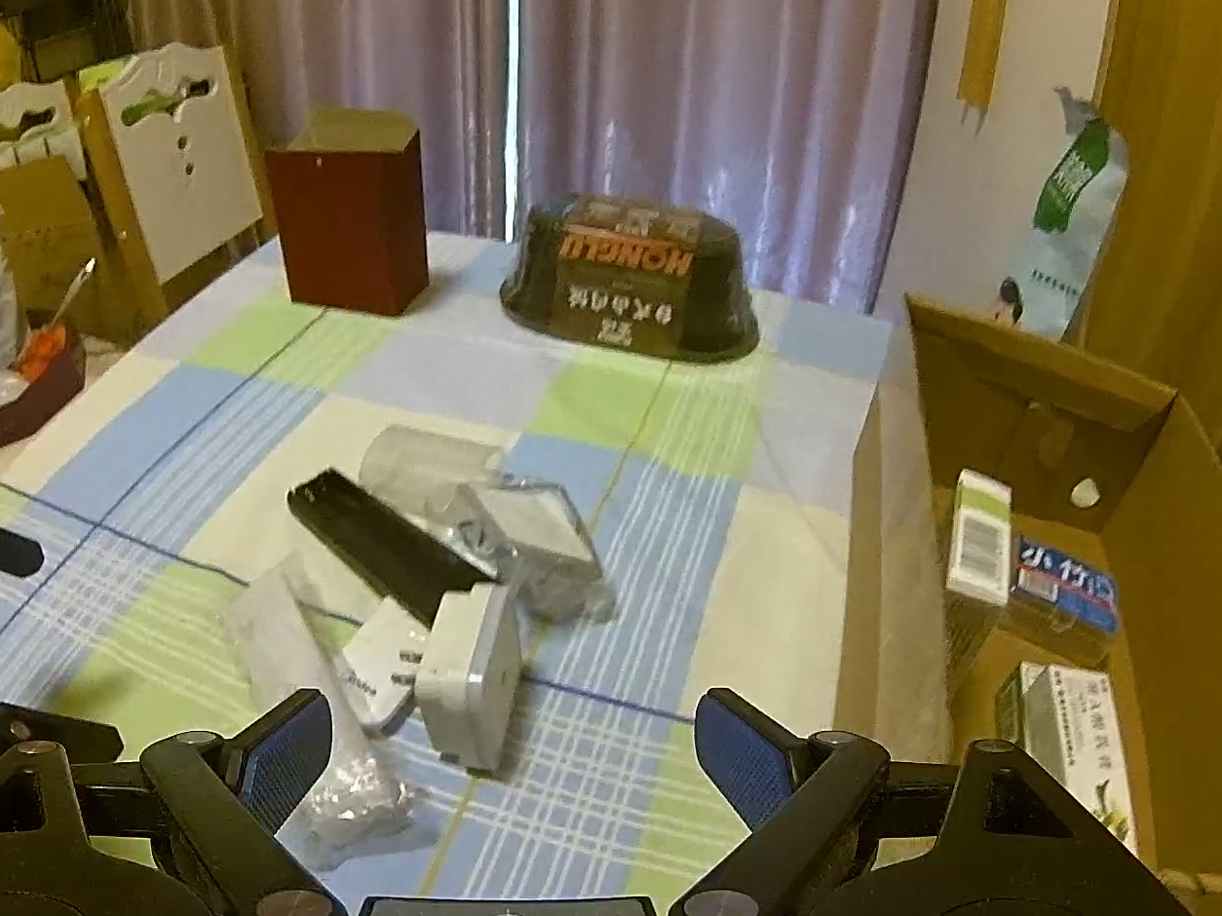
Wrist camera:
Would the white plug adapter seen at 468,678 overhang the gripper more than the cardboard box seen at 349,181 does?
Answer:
no
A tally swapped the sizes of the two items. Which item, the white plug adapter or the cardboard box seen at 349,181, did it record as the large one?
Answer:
the white plug adapter
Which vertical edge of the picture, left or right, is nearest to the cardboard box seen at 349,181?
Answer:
left
